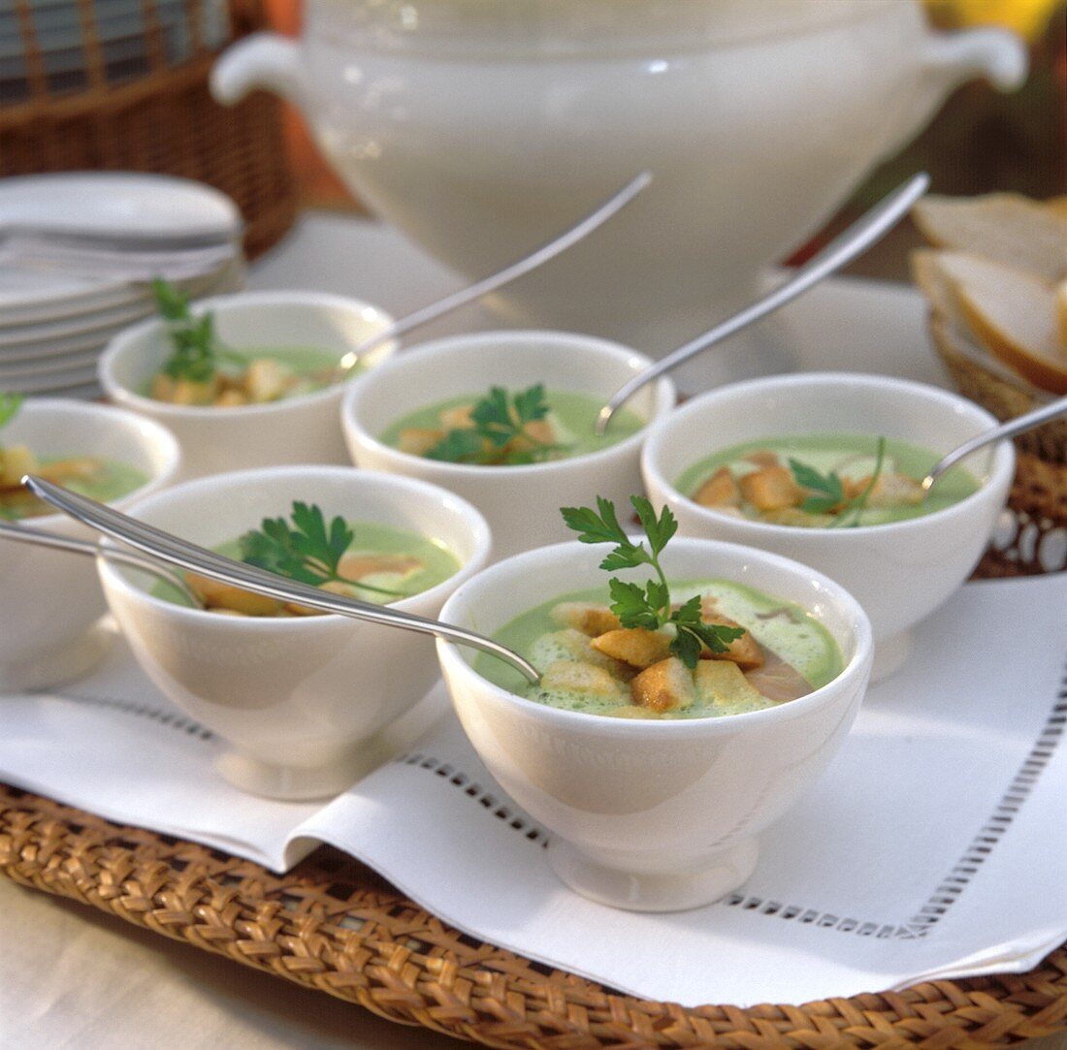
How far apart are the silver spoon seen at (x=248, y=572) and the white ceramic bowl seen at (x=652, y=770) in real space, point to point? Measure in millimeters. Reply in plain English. The estimated distance from the white ceramic bowl seen at (x=652, y=770) to the silver spoon seen at (x=248, y=572) is 136 millimeters.
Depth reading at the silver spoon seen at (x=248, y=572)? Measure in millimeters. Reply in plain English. The silver spoon seen at (x=248, y=572) is at a depth of 654 millimeters.
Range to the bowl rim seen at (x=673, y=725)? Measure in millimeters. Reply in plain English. In this image, the depth of the bowl rim seen at (x=673, y=725) is roughly 587 millimeters.
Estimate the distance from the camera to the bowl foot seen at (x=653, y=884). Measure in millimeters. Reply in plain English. Looking through the camera, the bowl foot seen at (x=653, y=884) is about 641 millimeters away.
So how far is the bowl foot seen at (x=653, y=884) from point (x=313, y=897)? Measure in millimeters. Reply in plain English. The bowl foot seen at (x=653, y=884) and point (x=313, y=897) are 97 millimeters apart.
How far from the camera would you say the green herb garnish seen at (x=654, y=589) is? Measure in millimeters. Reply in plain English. From the lens, the green herb garnish seen at (x=654, y=589) is about 634 millimeters away.
